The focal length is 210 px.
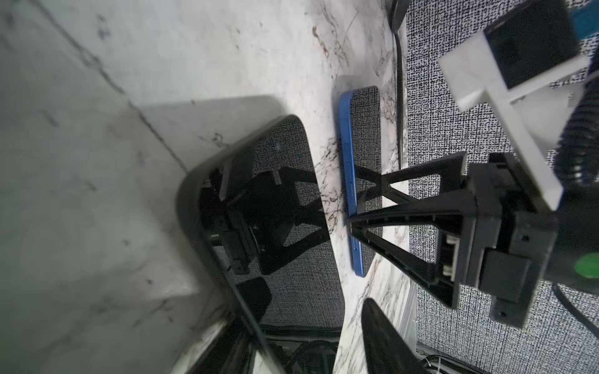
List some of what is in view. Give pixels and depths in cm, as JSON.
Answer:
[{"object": "black phone", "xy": [269, 207], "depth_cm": 8.8}]

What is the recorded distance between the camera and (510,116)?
101 millimetres

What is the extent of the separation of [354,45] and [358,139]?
0.231 feet

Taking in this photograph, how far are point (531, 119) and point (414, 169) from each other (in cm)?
7.9

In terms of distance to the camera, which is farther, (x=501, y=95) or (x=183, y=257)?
(x=501, y=95)

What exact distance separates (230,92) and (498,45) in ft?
0.397

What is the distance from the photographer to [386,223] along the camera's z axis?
0.480 feet

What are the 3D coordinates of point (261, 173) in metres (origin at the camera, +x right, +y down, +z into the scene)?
(-0.018, -0.007, 0.083)

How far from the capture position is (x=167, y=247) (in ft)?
0.217

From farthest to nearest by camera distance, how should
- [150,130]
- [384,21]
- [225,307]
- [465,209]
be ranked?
[384,21] > [465,209] > [225,307] > [150,130]

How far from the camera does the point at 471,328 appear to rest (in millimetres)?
496

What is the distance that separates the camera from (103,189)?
5.4cm

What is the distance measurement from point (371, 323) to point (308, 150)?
0.248 feet

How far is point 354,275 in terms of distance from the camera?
0.193 meters

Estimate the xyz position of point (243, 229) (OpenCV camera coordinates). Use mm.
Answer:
(-24, 13, 77)

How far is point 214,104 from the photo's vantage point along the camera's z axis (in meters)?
0.076

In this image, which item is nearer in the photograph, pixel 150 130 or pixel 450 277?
pixel 150 130

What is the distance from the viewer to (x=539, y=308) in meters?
0.397
